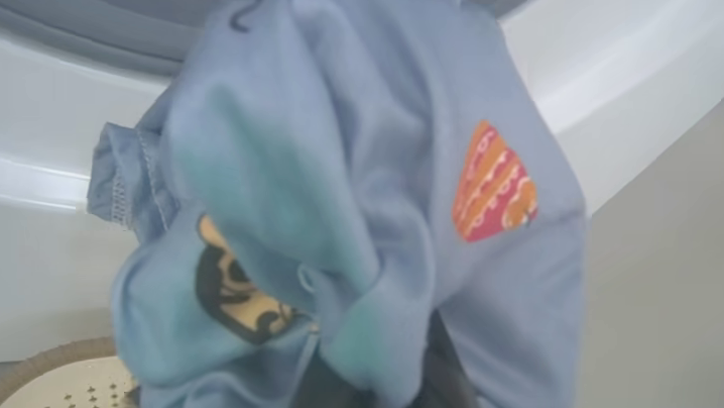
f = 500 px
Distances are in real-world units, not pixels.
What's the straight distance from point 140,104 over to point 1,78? approx 5.0 centimeters
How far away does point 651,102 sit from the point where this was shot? About 25.8 centimeters.
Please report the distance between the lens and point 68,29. 18.2 centimeters, roughly.
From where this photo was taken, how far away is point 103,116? Somewhere near 22.1 centimeters.
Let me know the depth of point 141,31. About 19.3 centimeters.
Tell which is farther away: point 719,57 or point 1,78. Probably point 719,57.
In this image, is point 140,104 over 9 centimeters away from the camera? yes
